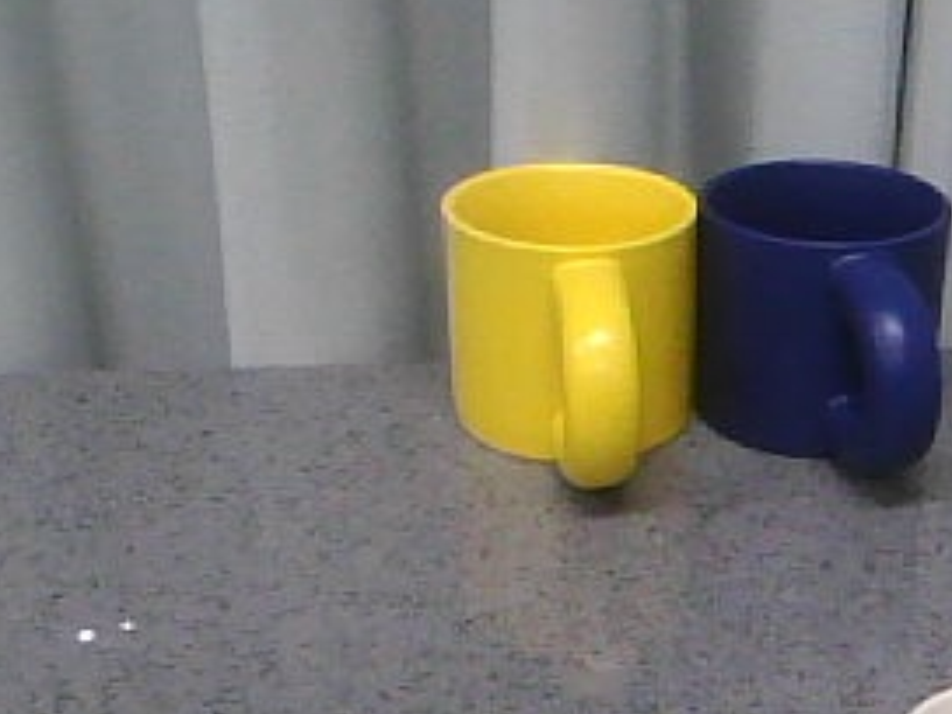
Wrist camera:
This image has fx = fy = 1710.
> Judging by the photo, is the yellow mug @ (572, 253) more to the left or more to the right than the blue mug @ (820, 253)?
left
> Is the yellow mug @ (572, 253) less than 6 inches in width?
yes
